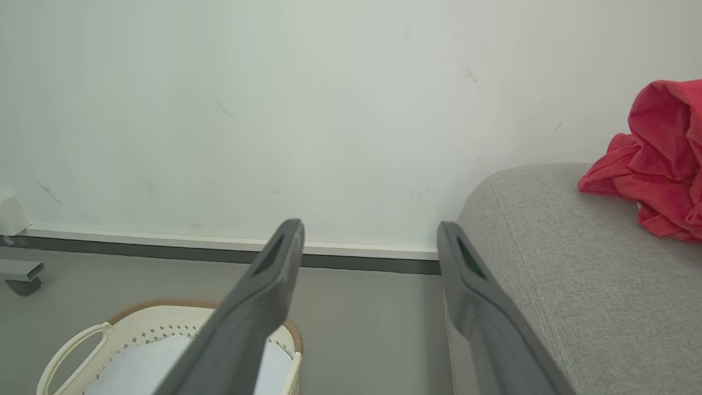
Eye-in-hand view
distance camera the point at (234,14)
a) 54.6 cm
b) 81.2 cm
a) 54.6 cm
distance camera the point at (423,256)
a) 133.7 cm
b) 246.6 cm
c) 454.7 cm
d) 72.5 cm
d) 72.5 cm
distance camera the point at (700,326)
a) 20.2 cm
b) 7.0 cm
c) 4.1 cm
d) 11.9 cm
a) 20.2 cm
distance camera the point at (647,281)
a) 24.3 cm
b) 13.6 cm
a) 24.3 cm
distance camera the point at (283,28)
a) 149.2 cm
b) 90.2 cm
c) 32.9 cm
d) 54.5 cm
d) 54.5 cm
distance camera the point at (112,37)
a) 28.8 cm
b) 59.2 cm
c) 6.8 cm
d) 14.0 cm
b) 59.2 cm
